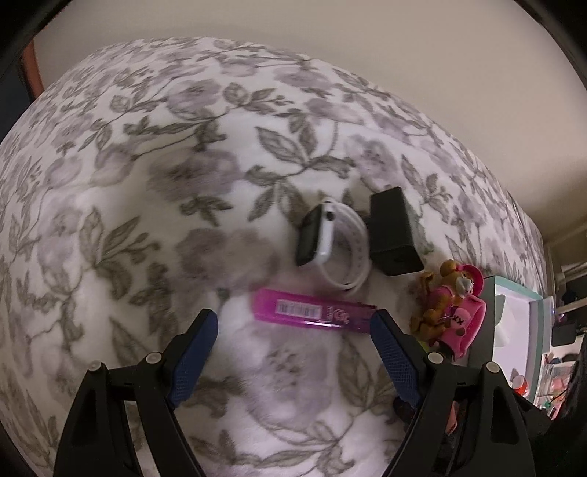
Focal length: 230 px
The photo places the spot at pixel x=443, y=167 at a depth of twenty-three centimetres.
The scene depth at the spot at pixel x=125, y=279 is twelve centimetres.
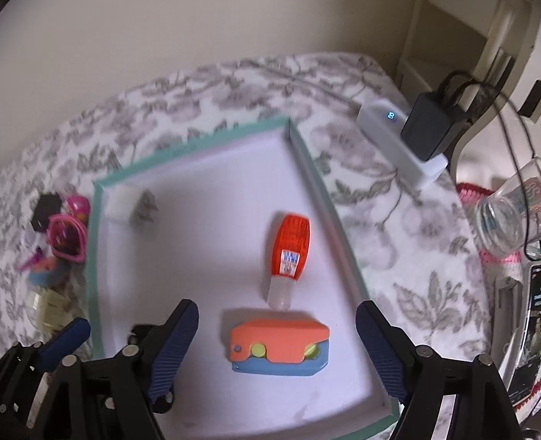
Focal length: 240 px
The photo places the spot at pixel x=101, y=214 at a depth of twenty-two centimetres.
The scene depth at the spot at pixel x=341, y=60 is thirty-four centimetres.
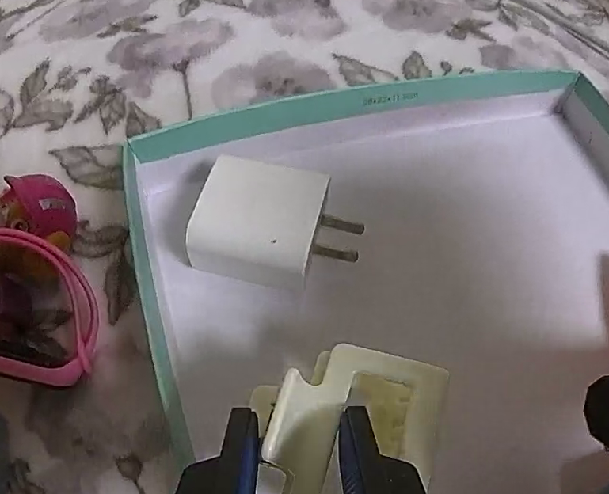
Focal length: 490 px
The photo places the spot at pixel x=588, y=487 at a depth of fourteen centimetres.
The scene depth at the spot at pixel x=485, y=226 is twenty centimetres.
